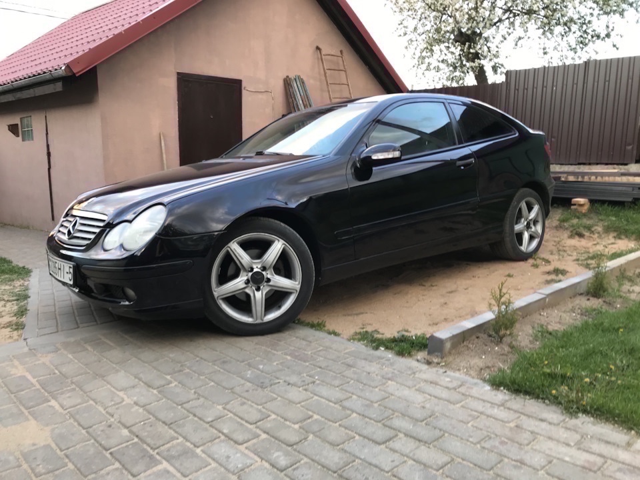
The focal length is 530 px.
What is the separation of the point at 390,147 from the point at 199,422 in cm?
239

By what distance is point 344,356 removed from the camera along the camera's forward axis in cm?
339

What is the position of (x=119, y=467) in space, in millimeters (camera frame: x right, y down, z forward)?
(-846, 959, 2223)

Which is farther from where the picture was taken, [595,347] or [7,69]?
[7,69]

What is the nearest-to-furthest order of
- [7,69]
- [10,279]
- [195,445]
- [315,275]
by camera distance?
[195,445], [315,275], [10,279], [7,69]

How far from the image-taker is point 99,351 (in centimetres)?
350

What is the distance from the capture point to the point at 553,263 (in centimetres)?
558

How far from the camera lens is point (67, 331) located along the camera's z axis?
3.88 m

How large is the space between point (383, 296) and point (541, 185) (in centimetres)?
234

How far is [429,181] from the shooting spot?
14.7 ft

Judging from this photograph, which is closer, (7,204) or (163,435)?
(163,435)

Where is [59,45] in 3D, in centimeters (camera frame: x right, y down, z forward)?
(-459, -342, 925)

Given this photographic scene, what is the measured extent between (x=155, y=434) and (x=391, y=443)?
110 centimetres

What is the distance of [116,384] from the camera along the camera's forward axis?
300 cm

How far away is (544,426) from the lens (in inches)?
98.3

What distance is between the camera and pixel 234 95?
917 centimetres

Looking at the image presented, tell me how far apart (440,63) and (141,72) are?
16.1 m

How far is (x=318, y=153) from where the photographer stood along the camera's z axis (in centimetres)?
413

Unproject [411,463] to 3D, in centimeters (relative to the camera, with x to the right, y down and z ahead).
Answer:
(39, 94, 222)

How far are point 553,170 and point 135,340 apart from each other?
27.9ft

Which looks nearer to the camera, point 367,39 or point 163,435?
point 163,435

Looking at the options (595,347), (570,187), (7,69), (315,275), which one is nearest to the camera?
(595,347)

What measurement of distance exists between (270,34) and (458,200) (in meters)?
6.39
